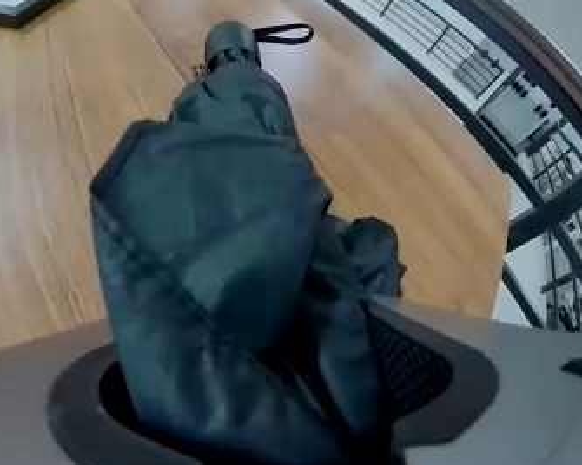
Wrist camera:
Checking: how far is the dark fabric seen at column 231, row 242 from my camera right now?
The estimated depth of the dark fabric seen at column 231, row 242 from the camera is 8.7 centimetres.
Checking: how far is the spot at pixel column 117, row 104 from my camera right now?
The estimated depth of the spot at pixel column 117, row 104 from the camera is 13.6 centimetres.
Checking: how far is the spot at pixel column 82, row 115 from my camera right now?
The estimated depth of the spot at pixel column 82, row 115 from the camera is 12.2 centimetres.
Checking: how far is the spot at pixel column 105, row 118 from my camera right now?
The estimated depth of the spot at pixel column 105, row 118 from the camera is 12.9 centimetres.
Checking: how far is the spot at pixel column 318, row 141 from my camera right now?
The estimated depth of the spot at pixel column 318, row 141 from the camera is 20.7 centimetres.
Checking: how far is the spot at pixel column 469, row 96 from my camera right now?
The estimated depth of the spot at pixel column 469, row 96 from the camera is 470.1 centimetres.
